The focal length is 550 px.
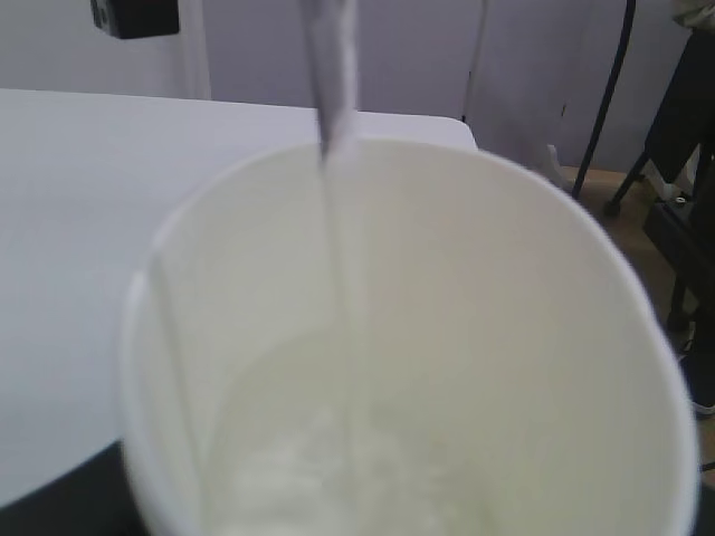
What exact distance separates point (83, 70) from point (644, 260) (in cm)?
144.6

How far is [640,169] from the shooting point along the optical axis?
1691 millimetres

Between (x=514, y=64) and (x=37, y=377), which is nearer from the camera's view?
(x=37, y=377)

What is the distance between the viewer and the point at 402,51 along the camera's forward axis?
4.701 feet

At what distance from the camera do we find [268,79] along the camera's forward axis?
1.418 meters

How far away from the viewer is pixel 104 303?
0.317 m

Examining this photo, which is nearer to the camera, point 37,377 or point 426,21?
point 37,377

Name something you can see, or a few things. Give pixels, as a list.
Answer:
- stream [336,101]
- cup [480,336]
- black box [135,17]

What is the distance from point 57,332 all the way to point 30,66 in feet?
1.913

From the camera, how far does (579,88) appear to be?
5.294ft

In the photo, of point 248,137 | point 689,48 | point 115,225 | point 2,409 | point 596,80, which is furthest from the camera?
point 596,80

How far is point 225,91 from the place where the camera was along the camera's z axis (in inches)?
55.99

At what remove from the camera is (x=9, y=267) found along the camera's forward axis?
0.336 m

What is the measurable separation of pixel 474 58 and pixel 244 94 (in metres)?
0.620

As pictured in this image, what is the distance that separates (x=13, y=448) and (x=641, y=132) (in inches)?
74.87

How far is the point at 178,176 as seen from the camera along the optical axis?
440 millimetres

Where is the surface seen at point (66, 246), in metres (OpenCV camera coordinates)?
(-0.187, -0.002, 0.356)

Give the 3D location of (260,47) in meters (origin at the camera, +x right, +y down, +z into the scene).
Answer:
(-0.240, -0.503, 1.371)
